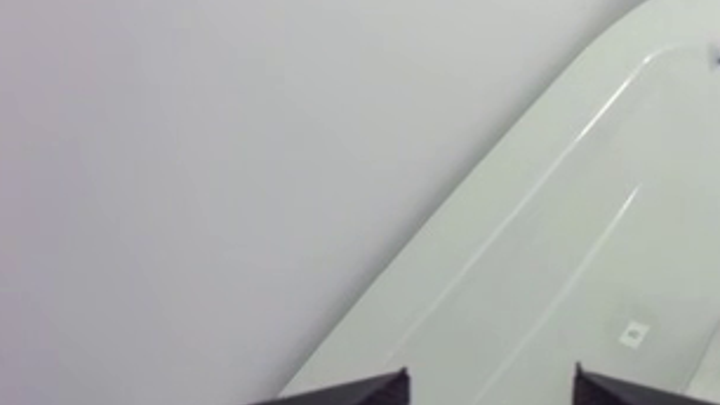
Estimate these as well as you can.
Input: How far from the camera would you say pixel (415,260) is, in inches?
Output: around 20.1 in
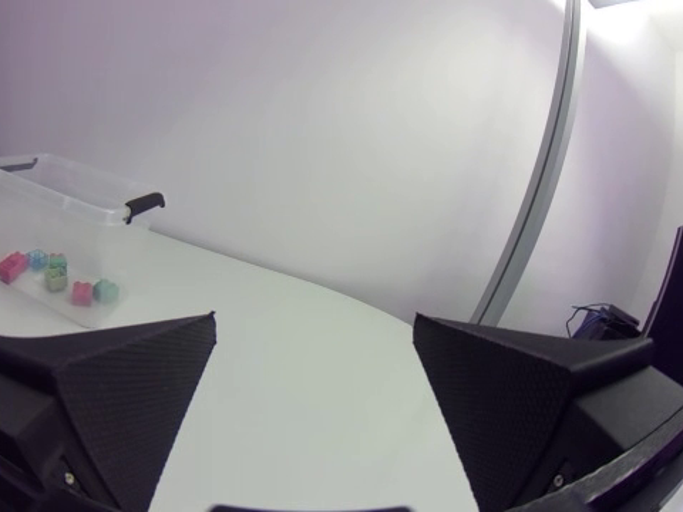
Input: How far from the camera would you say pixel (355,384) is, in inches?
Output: around 19.1 in
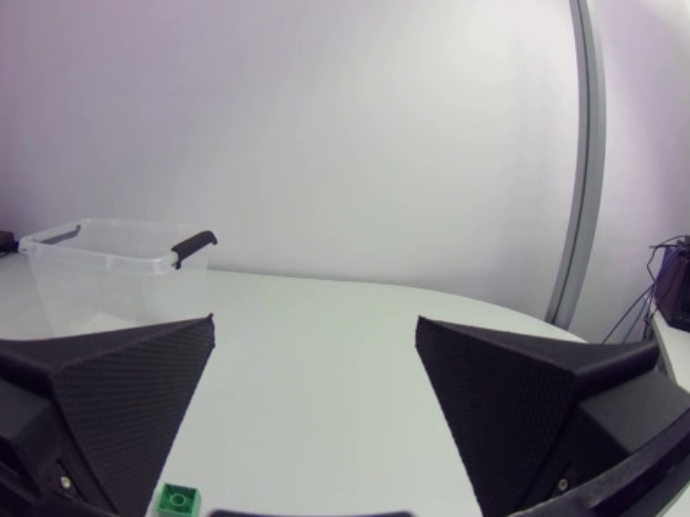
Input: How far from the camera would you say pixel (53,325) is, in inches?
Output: around 14.1 in
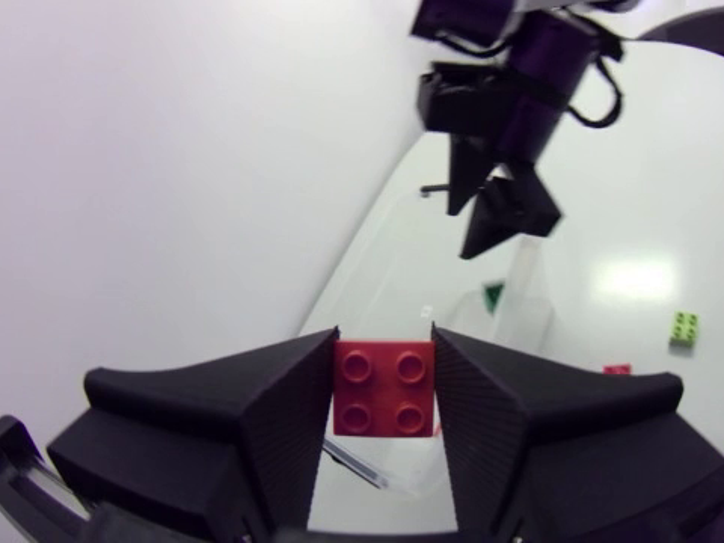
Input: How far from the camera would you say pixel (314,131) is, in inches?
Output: around 26.6 in
